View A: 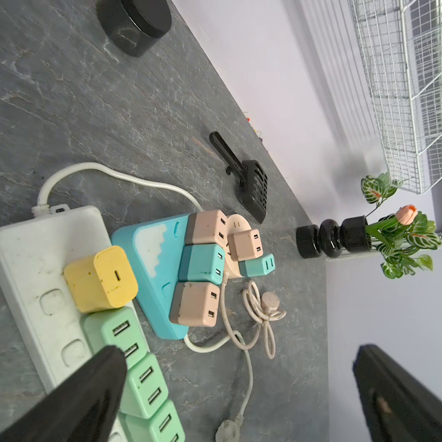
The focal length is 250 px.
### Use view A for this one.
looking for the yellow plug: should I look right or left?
left

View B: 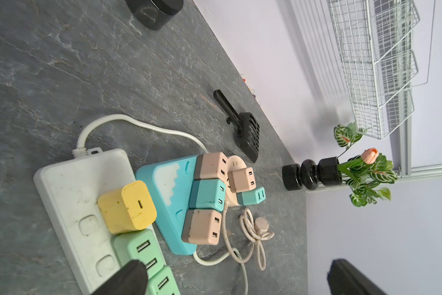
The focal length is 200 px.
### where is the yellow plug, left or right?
left

